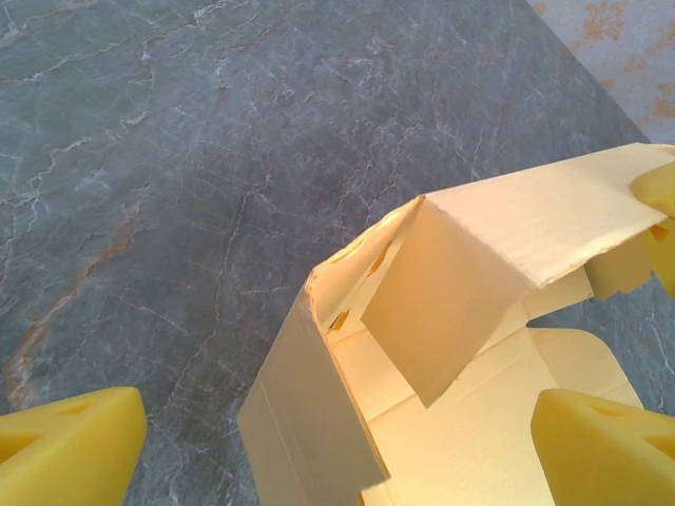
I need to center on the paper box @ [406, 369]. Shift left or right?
right
